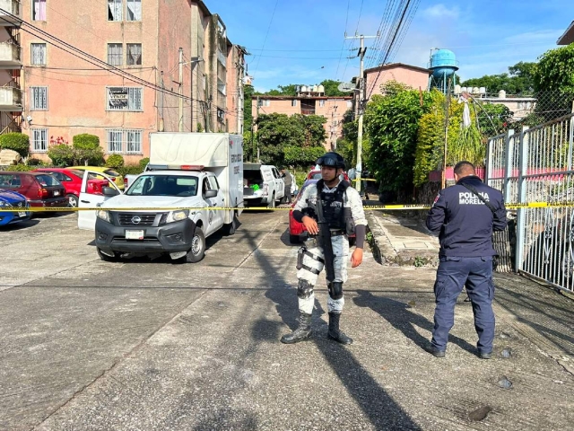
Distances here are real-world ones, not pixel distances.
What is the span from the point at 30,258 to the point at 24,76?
29.8 m

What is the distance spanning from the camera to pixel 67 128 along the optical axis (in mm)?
34969

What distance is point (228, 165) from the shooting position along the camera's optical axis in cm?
1348

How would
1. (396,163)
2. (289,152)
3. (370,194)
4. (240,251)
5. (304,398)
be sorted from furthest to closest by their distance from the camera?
(289,152) → (370,194) → (396,163) → (240,251) → (304,398)

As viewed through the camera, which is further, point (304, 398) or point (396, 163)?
point (396, 163)

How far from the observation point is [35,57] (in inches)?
1375

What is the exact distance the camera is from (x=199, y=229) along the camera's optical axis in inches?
398

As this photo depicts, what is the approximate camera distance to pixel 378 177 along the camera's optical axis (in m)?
19.3

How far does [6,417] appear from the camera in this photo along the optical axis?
3.43m

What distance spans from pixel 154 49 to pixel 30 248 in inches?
1023

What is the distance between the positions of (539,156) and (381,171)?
11.2 m

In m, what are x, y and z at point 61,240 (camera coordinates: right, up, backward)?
(-5.43, -0.59, -12.61)

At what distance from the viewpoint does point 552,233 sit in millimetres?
7273

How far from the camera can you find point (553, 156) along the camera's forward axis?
7.38 meters

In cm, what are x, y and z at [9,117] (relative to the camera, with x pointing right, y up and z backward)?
(-1909, 675, -3603)

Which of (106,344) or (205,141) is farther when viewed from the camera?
(205,141)

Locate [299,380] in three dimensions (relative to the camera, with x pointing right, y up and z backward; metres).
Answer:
(0.10, -1.30, -4.13)

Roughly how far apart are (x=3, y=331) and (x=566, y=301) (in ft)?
21.7

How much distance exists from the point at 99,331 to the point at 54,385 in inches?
53.5

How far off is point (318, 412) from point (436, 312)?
5.77 feet

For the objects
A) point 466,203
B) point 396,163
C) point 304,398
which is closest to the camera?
point 304,398

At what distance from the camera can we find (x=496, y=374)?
171 inches

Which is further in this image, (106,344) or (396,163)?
(396,163)
